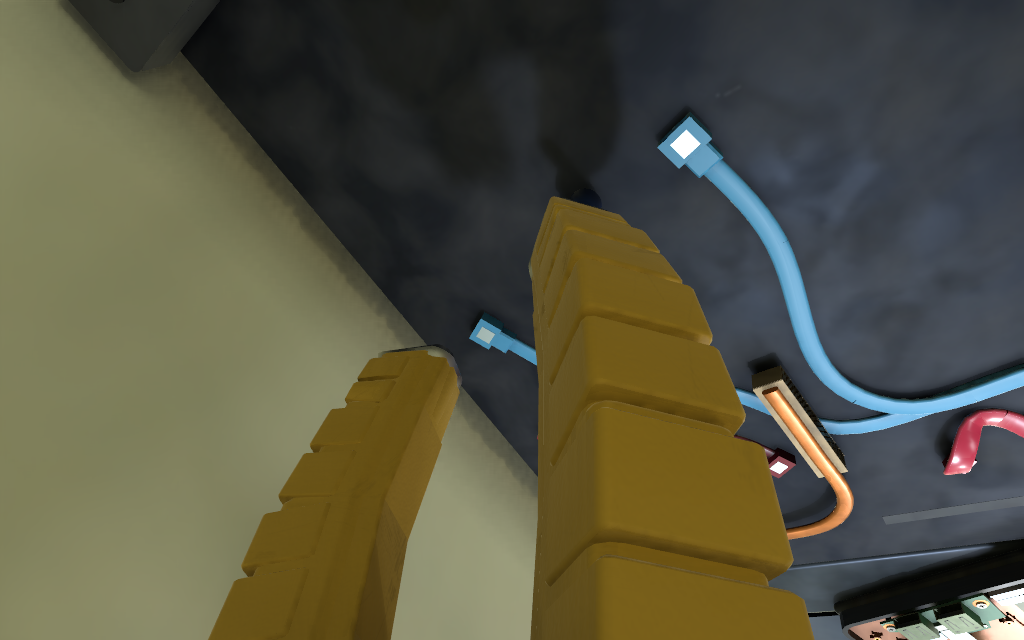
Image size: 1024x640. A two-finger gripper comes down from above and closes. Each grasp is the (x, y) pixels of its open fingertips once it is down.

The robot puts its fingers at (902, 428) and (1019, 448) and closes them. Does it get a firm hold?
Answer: Yes

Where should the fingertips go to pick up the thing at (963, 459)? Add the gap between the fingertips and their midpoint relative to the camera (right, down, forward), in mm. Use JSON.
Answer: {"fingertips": [[917, 428], [1004, 444]], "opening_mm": 32, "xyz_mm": [186, 49, 231]}

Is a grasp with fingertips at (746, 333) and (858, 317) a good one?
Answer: No

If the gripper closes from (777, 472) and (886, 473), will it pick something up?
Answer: Yes

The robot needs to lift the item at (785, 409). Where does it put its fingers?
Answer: [[774, 455], [872, 449]]

